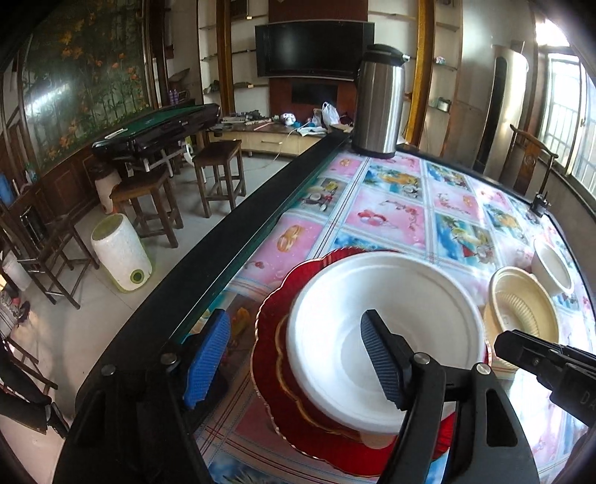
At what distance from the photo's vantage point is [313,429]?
11.4 cm

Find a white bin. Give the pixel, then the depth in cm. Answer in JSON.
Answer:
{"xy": [121, 253], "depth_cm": 96.9}

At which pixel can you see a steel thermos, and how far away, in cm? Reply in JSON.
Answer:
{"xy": [378, 100], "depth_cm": 44.2}

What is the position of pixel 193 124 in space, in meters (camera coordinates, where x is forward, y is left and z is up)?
(1.409, 0.770, 0.963)

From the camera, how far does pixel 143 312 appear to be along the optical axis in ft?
0.699

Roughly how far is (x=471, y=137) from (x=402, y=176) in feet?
7.096

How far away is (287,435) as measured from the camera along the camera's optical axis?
4.17 inches

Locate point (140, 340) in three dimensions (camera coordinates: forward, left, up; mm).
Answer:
(188, 163, -93)

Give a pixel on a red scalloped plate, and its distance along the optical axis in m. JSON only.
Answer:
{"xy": [272, 334], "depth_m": 0.165}

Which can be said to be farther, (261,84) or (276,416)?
(261,84)

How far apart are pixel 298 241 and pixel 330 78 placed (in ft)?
7.594

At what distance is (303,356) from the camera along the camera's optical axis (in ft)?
0.421

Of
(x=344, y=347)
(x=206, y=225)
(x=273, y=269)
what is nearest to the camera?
(x=344, y=347)

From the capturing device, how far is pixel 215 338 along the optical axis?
0.093 m

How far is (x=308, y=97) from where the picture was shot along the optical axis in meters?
2.082

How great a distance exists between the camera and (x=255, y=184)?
6.132 ft

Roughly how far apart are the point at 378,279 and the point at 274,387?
0.394 ft

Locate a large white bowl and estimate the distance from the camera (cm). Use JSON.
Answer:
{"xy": [423, 309], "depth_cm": 17.1}

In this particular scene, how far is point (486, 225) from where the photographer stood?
340 millimetres

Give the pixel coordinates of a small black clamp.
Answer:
(539, 203)

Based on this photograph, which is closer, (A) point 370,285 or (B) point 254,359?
(B) point 254,359

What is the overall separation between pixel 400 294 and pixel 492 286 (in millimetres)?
125
